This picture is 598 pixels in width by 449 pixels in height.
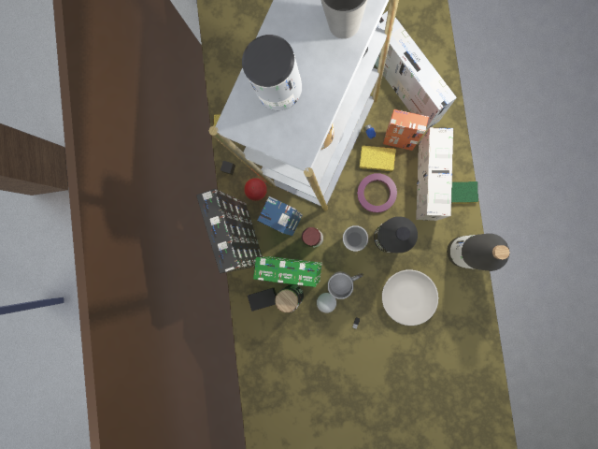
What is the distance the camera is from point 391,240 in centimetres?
98.8

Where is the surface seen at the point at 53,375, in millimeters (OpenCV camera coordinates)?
(-1340, 825, 2331)

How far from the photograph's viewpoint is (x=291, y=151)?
0.687 m

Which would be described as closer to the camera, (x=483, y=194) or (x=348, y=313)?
(x=348, y=313)

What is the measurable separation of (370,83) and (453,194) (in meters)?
0.396

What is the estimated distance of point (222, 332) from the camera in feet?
5.601

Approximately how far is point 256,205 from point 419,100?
550 millimetres

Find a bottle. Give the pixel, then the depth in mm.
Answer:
[478,252], 974 mm

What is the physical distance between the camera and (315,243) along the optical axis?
3.730 ft

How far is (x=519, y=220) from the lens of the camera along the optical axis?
83.43 inches

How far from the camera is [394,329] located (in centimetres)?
123.2

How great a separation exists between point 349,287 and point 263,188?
1.259 feet

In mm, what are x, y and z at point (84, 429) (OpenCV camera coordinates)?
(-1153, 1103, 2294)

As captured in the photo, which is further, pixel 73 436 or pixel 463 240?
pixel 73 436

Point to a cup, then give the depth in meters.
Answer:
(355, 238), 1.255 meters

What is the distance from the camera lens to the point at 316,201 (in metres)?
1.261

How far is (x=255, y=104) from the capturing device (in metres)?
0.699

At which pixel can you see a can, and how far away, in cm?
(312, 237), 113.9 cm

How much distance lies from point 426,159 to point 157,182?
0.772 meters

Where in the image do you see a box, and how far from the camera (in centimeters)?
[414, 76], 107.3 centimeters

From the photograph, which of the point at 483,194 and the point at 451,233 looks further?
the point at 483,194
